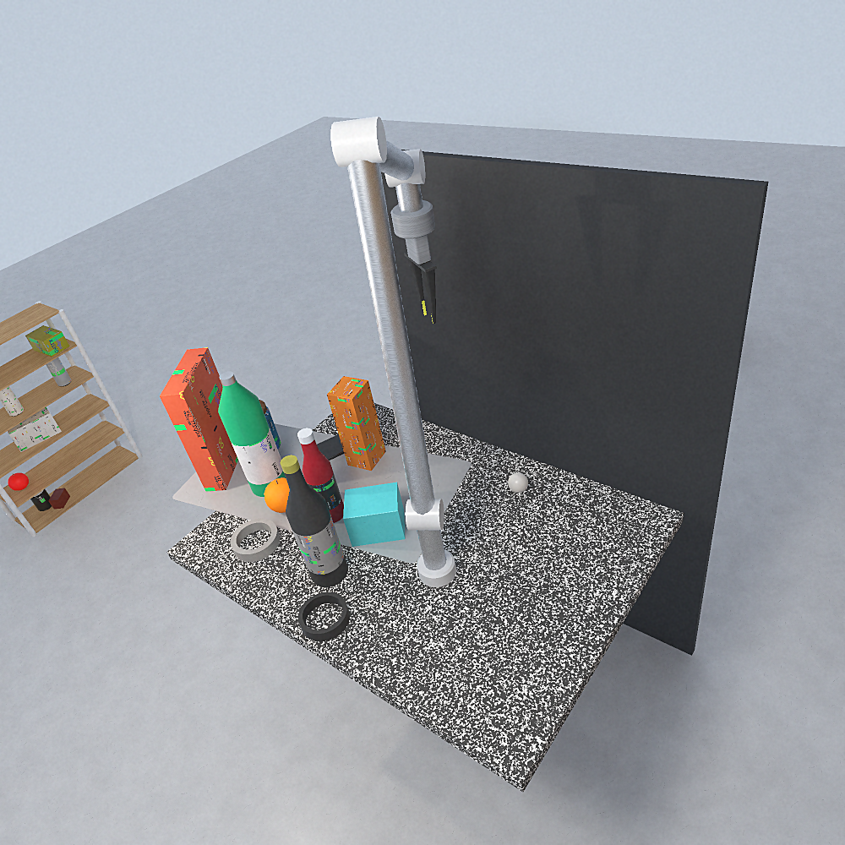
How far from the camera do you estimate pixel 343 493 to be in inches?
61.39

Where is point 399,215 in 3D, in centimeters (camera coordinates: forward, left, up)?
(121.2, 4.1, 36.2)

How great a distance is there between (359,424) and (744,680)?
1.255m

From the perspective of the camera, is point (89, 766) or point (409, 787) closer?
point (409, 787)

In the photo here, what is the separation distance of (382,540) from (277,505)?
25.1 cm

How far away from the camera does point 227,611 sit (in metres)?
2.303

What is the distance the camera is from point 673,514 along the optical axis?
136.8 cm

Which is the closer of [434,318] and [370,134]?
[370,134]

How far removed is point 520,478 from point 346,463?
0.428m

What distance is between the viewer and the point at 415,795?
175.3 cm

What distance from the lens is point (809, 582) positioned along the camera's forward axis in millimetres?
2052

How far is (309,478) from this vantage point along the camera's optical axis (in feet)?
4.635

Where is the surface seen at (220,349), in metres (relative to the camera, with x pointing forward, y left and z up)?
(3.672, 1.070, 0.387)

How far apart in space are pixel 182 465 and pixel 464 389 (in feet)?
5.225

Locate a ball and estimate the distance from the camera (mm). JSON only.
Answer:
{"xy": [518, 482], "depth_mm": 1451}

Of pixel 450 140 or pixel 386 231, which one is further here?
pixel 450 140

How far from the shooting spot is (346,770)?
1.830m

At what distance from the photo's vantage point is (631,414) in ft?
5.100
